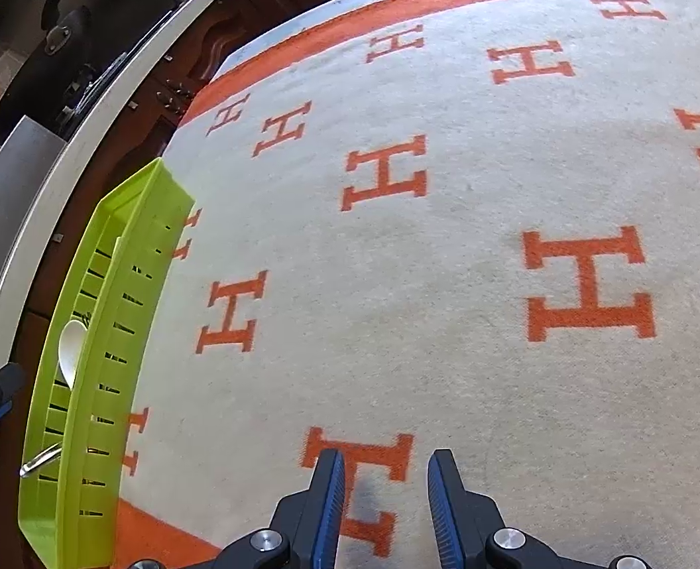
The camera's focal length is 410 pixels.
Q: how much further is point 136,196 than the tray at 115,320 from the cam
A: about 8.5 centimetres
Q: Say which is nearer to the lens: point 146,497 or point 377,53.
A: point 146,497
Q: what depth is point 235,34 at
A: about 73.9 centimetres
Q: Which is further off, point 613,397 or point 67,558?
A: point 67,558
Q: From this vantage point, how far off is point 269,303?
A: about 20.4 centimetres
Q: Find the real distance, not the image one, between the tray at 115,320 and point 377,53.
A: about 26.5 centimetres
